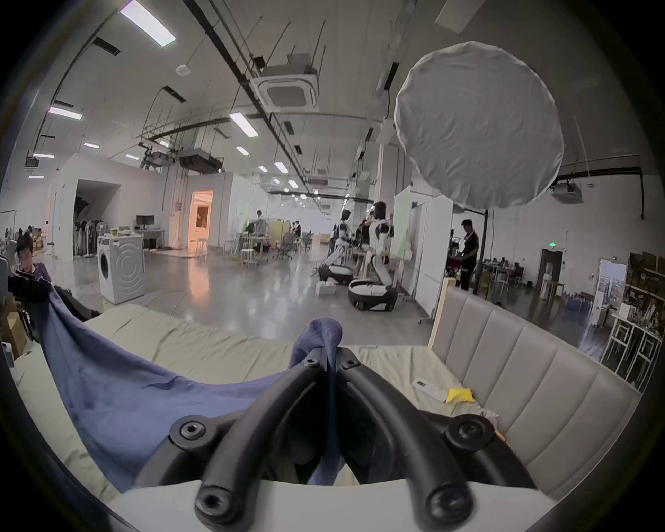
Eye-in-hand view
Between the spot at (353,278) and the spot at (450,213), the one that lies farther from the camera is the spot at (353,278).
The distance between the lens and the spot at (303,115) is 5.19 m.
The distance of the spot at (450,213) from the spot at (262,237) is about 5.09 m.
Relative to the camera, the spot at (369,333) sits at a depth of 2.10 m.
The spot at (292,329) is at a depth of 2.05 m.
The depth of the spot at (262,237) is 5.71 m.
